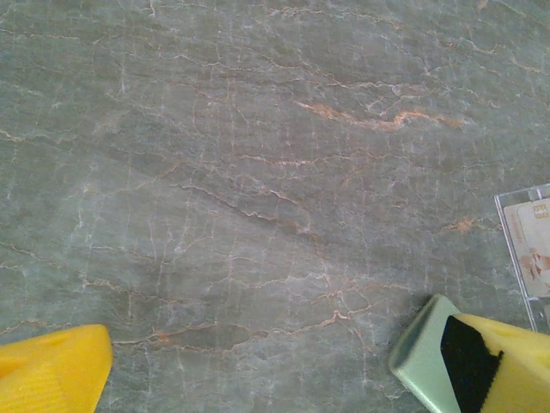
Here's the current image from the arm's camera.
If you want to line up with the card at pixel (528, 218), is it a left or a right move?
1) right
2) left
1) right
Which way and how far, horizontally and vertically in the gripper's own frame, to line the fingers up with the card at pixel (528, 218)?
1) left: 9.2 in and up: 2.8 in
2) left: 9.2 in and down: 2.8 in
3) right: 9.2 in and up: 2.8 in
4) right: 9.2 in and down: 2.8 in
4) right: 9.2 in and down: 2.8 in
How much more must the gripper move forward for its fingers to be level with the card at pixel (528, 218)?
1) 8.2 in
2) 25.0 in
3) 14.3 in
1) 8.2 in
